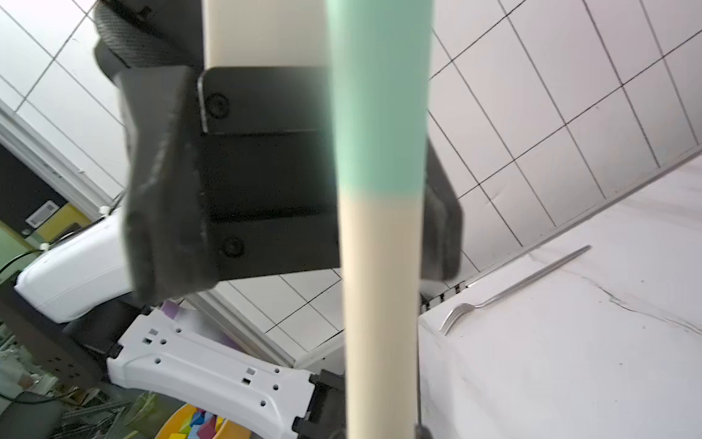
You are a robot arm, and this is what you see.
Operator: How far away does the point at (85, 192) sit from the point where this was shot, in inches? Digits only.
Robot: 26.8
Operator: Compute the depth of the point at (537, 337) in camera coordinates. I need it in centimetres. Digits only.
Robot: 47.3
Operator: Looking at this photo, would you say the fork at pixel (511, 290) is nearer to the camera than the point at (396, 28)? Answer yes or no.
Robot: No
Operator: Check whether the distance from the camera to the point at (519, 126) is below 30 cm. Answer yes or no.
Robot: No
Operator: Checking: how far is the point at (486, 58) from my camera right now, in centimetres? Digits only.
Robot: 53.3
